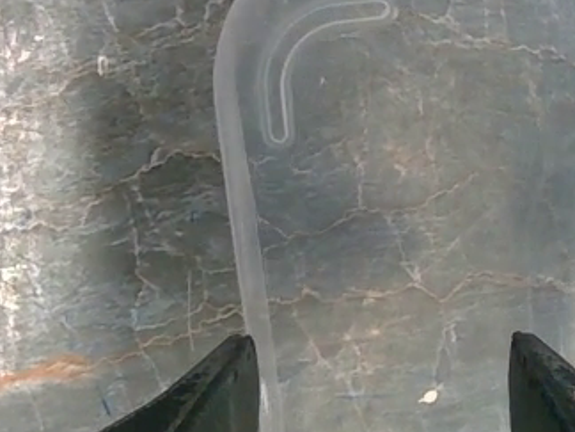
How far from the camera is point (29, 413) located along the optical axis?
17.2 centimetres

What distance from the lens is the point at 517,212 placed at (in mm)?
178

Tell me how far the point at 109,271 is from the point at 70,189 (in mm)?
19

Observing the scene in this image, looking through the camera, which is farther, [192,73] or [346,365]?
[346,365]

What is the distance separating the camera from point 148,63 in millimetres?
157

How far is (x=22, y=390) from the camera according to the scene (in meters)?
0.171

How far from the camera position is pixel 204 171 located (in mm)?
164

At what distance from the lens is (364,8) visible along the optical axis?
160 millimetres

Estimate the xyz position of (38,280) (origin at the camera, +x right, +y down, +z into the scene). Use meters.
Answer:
(-0.050, 0.013, 0.165)

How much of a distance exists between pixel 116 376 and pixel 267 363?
0.108 ft

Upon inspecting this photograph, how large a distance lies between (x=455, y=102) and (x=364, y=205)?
0.030 meters

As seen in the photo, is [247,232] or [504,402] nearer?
[247,232]

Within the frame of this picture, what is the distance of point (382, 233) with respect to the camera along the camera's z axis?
0.571ft

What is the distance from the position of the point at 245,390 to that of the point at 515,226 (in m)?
0.084

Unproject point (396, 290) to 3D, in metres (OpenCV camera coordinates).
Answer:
(0.026, 0.018, 0.178)

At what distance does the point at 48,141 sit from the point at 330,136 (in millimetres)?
56

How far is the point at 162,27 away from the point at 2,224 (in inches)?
1.98

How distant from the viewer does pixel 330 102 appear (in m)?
0.164

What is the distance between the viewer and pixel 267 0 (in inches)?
6.20

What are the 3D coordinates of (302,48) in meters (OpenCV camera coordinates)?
(0.004, -0.034, 0.161)

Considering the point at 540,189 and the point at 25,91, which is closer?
the point at 25,91
